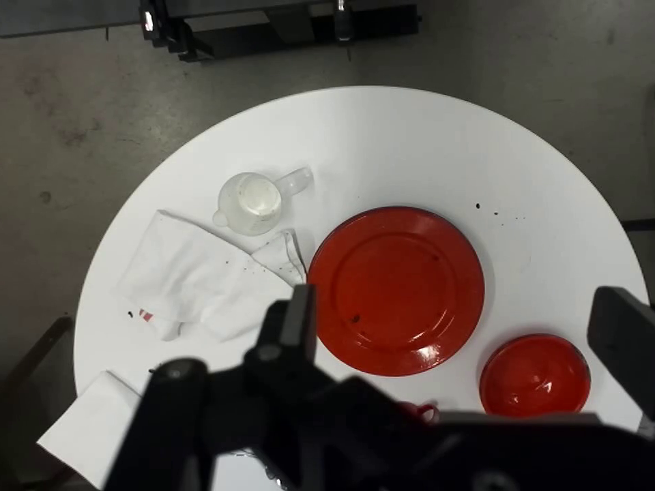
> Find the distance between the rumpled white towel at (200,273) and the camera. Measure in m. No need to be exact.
0.76 m
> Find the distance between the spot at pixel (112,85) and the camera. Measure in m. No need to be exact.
1.44 m
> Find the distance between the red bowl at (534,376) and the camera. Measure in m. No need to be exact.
0.75 m
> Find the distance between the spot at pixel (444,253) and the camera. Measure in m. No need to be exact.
0.70 m
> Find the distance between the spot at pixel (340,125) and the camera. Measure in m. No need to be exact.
0.70 m
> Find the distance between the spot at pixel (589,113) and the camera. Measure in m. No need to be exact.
1.39 m
